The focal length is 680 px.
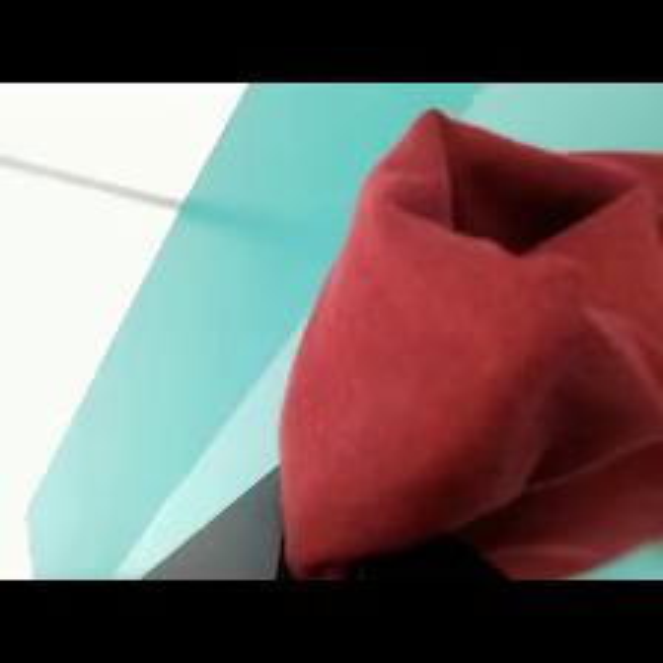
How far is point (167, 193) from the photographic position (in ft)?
3.124

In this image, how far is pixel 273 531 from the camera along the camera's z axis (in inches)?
4.95

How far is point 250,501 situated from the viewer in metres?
0.135
